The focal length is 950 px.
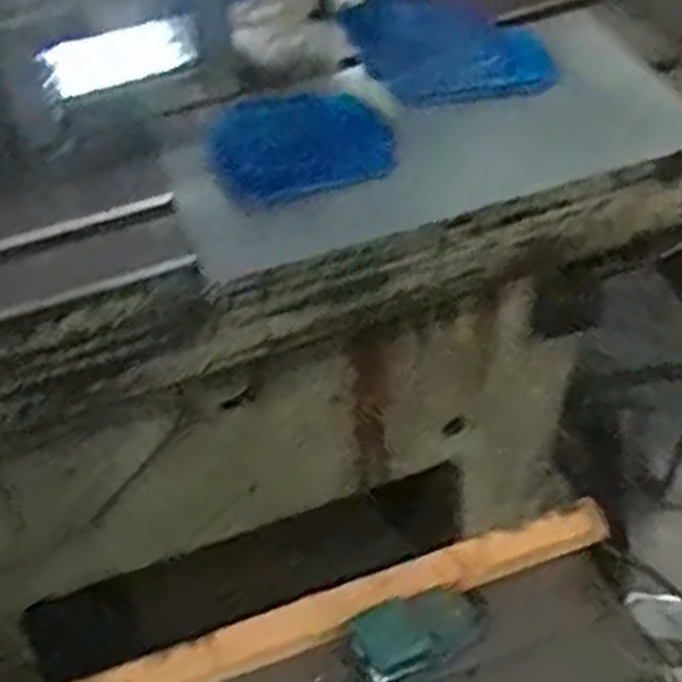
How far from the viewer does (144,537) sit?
1.174 metres

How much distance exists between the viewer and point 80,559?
1156mm

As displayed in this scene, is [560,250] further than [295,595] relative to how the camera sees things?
No

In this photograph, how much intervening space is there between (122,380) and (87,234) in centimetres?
13.9

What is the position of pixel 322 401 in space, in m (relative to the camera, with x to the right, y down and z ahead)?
(-0.021, 0.071, 1.117)

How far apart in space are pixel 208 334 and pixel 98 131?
0.222m

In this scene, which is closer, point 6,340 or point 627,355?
point 6,340

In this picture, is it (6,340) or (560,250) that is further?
(560,250)

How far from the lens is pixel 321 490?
1.271m

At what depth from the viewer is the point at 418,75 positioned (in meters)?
0.956

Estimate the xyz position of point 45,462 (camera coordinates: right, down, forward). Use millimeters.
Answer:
(-312, 128, 979)

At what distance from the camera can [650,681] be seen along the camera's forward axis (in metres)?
1.391

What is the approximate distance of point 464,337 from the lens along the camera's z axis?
3.724 ft

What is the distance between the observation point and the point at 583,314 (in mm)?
1157

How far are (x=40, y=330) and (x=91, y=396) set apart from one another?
0.110 metres

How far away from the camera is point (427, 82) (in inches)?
37.36

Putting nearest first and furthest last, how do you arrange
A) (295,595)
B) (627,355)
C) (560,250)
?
1. (560,250)
2. (295,595)
3. (627,355)

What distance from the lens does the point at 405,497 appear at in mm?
1360

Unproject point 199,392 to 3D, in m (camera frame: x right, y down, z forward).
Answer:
(-0.144, 0.052, 0.957)

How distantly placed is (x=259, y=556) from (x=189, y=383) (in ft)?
1.555

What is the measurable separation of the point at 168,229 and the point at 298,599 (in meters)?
0.750

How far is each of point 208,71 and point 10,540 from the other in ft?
1.865

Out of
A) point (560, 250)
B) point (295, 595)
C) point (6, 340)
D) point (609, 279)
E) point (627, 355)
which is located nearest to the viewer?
point (6, 340)
